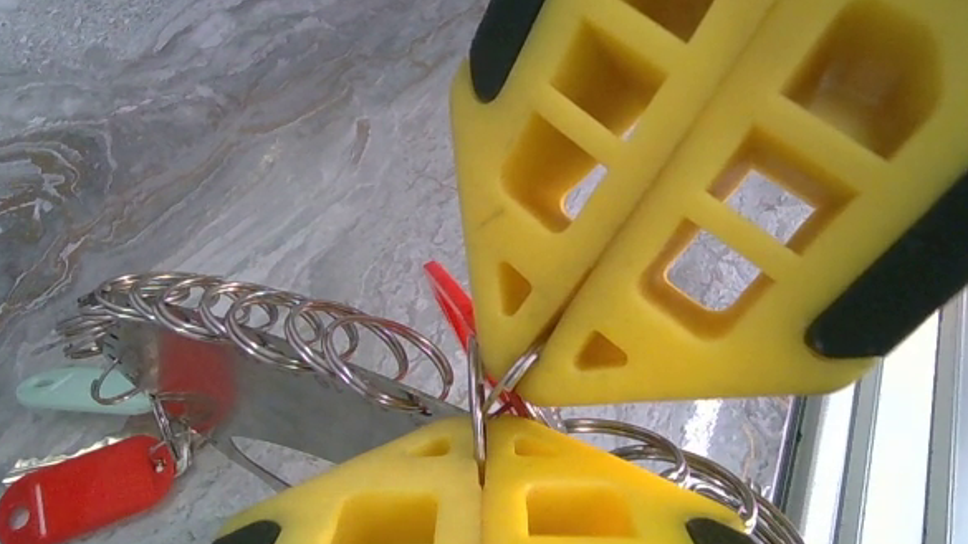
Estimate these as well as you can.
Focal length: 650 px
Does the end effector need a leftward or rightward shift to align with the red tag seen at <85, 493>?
Left
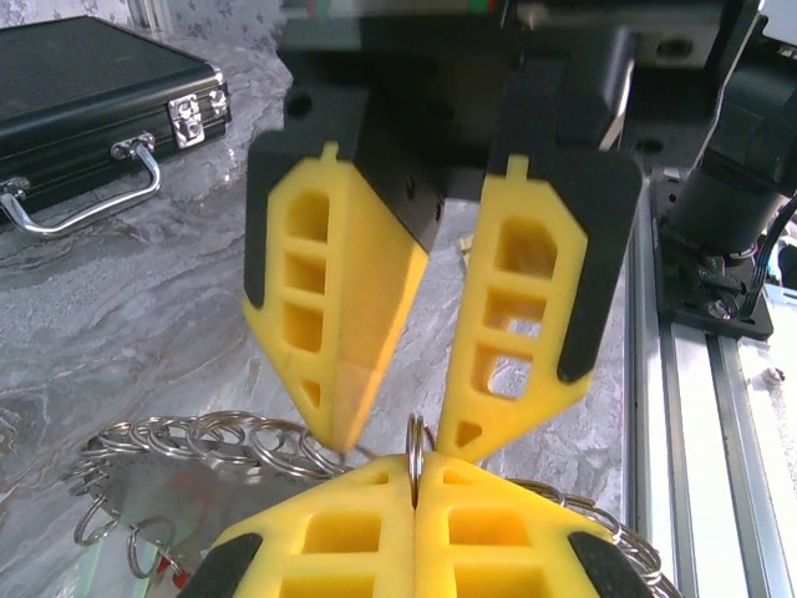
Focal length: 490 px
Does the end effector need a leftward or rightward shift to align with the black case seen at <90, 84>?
Left
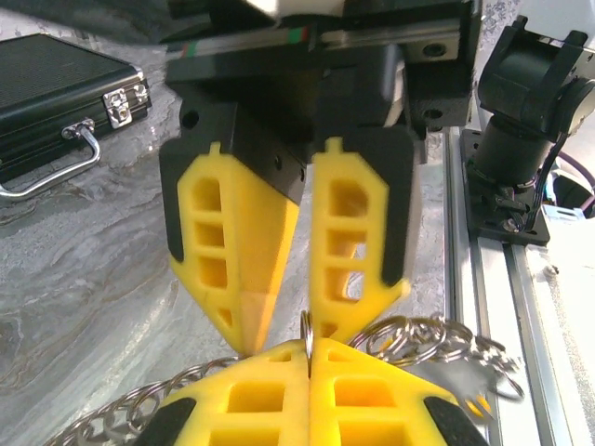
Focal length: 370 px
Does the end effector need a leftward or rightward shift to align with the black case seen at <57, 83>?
Left
